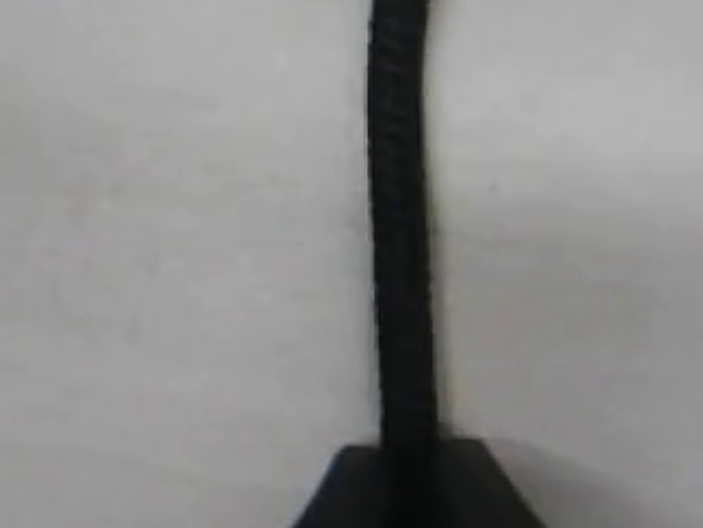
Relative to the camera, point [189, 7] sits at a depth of 5in.
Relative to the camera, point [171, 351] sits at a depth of 5in.
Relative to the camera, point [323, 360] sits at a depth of 5in.
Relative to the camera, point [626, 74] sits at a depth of 5in.
